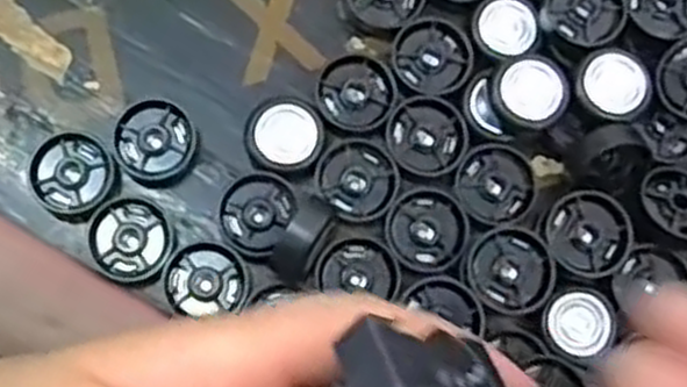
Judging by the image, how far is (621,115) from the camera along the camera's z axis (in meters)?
0.277

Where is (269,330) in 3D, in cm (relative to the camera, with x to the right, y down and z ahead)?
(-1.5, 2.8, 19.2)

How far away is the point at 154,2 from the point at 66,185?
0.212 feet

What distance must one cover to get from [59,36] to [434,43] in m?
0.116

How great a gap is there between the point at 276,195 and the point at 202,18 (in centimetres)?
6.3

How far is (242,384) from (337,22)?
0.142 metres

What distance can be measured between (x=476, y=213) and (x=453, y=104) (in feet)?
0.111

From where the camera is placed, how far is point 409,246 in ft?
0.897

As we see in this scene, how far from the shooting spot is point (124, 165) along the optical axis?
0.270 meters

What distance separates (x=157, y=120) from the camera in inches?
10.74

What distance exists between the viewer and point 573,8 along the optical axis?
282mm

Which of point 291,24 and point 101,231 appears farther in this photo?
point 291,24

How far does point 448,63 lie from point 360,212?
5.4 cm

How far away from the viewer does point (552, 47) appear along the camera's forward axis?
0.943ft

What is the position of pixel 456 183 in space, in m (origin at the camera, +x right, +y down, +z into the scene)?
(0.033, -0.003, 0.278)

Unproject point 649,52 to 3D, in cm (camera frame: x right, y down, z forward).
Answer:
(9.3, -4.3, 28.7)

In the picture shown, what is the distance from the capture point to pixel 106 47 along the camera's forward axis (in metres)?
0.283

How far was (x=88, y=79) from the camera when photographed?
28.0 cm

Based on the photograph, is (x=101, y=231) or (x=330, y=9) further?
(x=330, y=9)

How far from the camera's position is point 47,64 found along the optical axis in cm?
28.0
